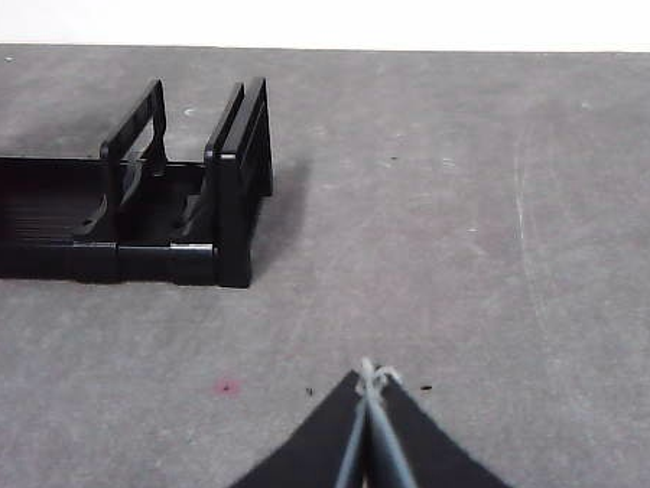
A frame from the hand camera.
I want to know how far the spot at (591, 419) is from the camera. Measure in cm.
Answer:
approx. 27.2 cm
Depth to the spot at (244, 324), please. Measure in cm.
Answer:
approx. 33.2 cm
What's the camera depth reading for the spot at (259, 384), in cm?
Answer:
approx. 29.5 cm
